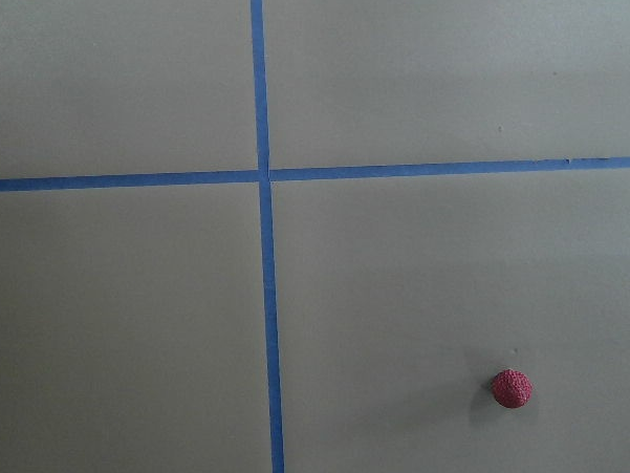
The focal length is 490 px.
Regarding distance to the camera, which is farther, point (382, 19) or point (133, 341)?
point (382, 19)

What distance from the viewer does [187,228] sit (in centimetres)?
40.1

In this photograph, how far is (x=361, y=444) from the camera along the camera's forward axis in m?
0.401

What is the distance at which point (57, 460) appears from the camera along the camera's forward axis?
38.6cm

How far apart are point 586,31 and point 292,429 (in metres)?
0.429

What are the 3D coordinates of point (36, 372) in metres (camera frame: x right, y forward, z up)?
(-0.222, 0.388, -0.109)

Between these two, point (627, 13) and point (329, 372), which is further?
point (627, 13)

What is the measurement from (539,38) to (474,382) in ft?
1.000

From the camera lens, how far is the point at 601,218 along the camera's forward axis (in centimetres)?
42.4

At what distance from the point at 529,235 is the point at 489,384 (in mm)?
132

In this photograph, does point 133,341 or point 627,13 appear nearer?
point 133,341

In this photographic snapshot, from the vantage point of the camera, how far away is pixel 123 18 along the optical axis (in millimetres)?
406

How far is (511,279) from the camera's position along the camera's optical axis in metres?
0.416

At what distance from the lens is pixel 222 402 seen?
0.396 metres

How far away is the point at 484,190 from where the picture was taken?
419 millimetres

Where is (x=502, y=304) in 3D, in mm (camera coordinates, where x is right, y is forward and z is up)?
(160, 415, -58)

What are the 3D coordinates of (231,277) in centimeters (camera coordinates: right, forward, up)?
(-6.9, 40.1, -3.4)

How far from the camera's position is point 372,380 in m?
0.405

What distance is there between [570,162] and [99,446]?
46.1 centimetres

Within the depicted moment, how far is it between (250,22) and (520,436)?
418 millimetres

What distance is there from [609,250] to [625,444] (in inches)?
6.64
